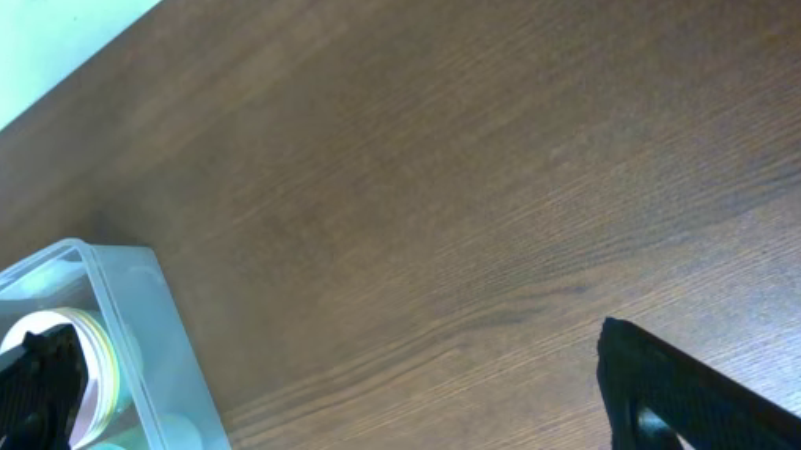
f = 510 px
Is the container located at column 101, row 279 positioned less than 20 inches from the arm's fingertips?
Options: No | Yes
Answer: Yes
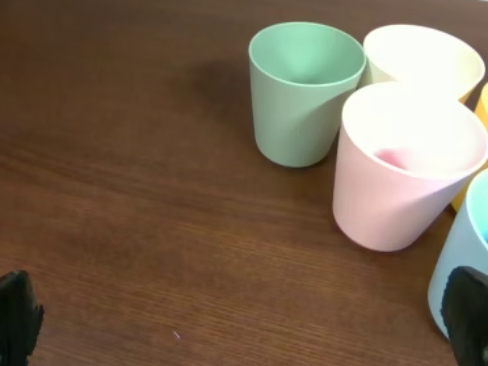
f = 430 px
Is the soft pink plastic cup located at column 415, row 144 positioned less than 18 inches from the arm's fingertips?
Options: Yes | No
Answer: Yes
